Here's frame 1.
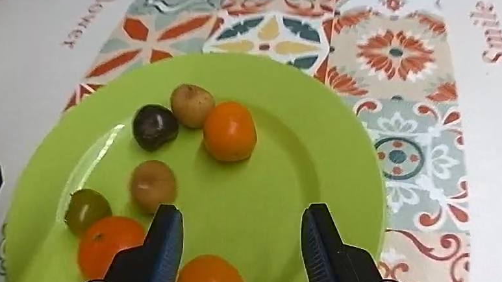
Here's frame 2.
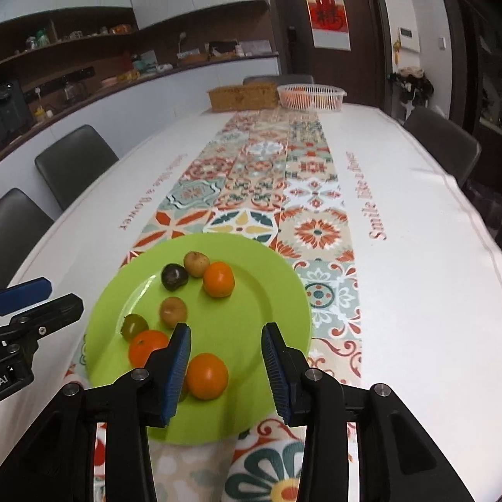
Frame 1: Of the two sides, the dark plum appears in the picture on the left.
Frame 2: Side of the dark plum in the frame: left.
